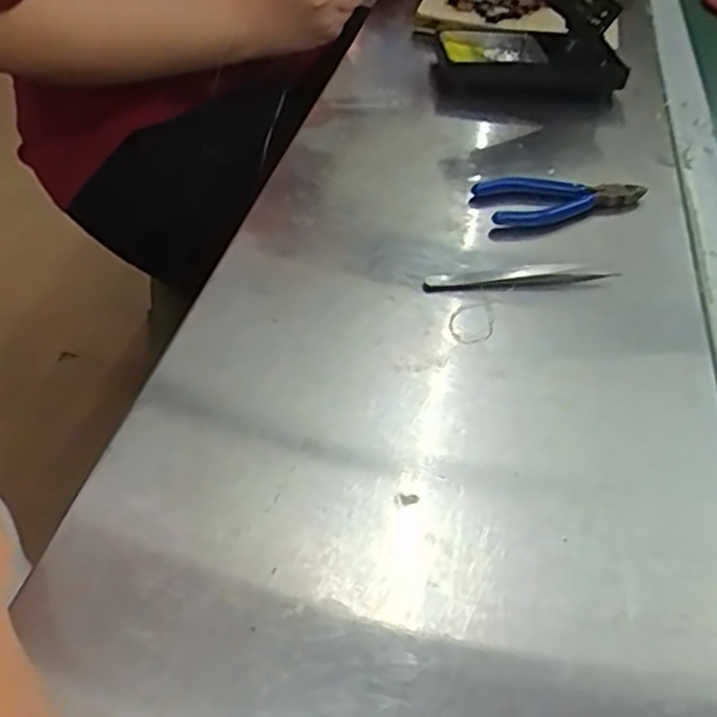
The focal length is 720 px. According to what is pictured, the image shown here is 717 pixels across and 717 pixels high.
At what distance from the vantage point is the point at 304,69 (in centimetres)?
68.1

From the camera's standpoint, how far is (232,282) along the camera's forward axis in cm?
43.1

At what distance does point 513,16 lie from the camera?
71.4 centimetres

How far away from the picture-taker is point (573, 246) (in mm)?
485

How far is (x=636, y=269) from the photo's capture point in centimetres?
46.8

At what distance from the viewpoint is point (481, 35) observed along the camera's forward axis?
657 mm

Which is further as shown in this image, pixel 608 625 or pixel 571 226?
pixel 571 226

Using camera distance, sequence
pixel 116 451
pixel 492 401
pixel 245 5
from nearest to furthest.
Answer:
pixel 116 451
pixel 492 401
pixel 245 5

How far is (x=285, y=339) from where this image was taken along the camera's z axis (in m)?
0.409

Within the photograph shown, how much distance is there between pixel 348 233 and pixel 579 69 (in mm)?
296

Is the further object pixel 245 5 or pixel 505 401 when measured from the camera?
pixel 245 5

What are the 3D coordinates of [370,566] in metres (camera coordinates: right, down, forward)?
(0.005, 0.090, 0.312)

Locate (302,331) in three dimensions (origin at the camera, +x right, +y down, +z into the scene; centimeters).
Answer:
(-3.2, -1.6, 41.5)

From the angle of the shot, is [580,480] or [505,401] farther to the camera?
[505,401]

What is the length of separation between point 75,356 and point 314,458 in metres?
1.073

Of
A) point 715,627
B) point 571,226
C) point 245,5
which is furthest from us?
point 245,5

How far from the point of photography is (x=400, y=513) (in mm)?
330

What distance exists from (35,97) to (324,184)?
0.405m

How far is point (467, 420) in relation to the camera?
0.375 metres

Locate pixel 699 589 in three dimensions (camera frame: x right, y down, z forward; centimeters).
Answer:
(14.6, 9.9, 31.0)

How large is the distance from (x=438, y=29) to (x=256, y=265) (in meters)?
0.361

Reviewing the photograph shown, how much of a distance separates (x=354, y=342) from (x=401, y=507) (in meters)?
0.111

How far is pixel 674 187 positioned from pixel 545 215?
127mm
